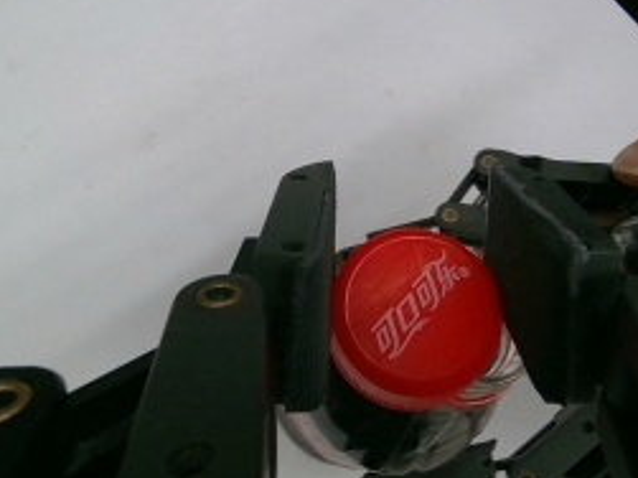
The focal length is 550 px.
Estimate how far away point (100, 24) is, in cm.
32.0
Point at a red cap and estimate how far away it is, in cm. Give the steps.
Pixel: (413, 316)
Edges: (423, 230), (423, 413)
Size in pixels = 413 - 230 = 183 px
True size ≈ 3.2 cm
Depth = focal length * true size / size in pixels = 550 * 3.2 / 183 = 9.6 cm
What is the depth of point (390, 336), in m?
0.096
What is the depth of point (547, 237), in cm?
8.6
